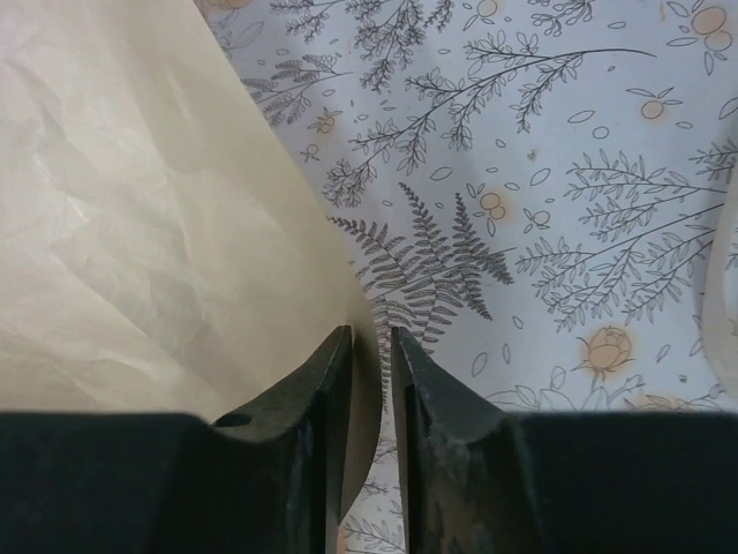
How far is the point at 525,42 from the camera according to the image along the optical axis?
209mm

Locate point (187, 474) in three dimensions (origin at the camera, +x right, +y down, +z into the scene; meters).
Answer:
(-0.013, 0.013, 0.031)

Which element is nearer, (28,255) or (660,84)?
(660,84)

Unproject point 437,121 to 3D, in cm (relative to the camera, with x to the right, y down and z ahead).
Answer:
(3.1, -7.8, 21.8)

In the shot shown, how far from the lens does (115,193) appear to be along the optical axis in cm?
22.5

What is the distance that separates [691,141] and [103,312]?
0.930 feet

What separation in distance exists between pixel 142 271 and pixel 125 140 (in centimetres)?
6.6

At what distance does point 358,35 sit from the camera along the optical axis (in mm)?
230

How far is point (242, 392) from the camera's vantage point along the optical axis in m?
0.226

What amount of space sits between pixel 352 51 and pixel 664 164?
157 mm

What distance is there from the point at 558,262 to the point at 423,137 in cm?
8.7

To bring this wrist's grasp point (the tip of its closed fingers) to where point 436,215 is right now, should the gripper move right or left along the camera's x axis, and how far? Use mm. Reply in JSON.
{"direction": "right", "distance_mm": 32}

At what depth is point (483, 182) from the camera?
0.212 metres

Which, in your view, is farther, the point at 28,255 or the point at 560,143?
the point at 28,255

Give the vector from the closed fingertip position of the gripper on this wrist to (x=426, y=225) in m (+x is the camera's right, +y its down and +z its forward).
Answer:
(0.027, -0.046, 0.069)

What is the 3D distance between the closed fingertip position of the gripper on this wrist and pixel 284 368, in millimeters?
82

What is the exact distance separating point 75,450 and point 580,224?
8.13 inches

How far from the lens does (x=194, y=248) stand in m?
0.219

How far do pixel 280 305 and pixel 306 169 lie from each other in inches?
2.86

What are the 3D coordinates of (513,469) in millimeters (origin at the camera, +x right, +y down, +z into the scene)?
(10, 13, 31)

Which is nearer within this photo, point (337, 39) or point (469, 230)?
point (469, 230)

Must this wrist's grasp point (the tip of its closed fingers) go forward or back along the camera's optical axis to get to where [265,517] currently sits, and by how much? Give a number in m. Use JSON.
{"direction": "back", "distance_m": 0.101}

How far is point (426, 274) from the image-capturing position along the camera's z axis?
0.712 feet

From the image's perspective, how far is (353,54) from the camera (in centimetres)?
23.1

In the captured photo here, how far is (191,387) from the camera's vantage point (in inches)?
8.82
